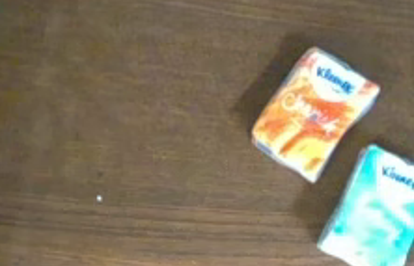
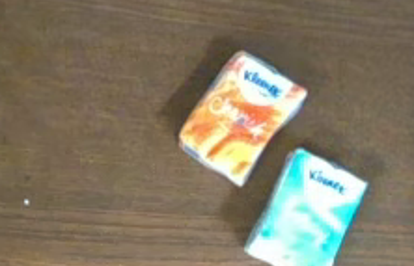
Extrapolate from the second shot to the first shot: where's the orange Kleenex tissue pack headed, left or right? Right
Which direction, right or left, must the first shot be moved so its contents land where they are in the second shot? Left
